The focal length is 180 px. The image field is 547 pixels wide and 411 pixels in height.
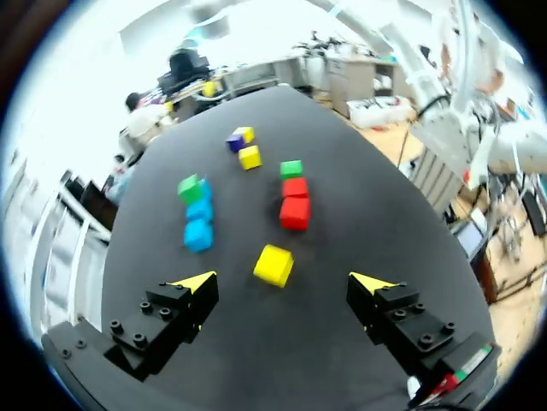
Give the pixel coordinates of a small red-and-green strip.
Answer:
(447, 377)

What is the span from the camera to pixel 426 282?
0.156 metres

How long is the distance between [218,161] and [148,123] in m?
1.862

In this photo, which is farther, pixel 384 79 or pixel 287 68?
pixel 287 68

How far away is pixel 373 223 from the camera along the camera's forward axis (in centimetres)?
22.3

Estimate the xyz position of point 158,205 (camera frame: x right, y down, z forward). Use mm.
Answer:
(-277, -8, 337)

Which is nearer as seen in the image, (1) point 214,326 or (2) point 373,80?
(1) point 214,326

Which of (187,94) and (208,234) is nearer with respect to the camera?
(208,234)

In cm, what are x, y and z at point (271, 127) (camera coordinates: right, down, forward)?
(-2.7, -21.2, 43.0)

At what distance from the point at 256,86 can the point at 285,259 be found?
2.902 m

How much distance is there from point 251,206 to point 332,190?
0.128m

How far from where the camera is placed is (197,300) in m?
0.080

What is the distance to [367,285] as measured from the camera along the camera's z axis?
0.289ft

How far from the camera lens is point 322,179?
11.34 inches

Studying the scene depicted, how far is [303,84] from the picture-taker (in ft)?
7.577

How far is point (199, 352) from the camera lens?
156 mm

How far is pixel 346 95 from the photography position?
5.324 feet

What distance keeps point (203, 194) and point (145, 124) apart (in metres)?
1.972
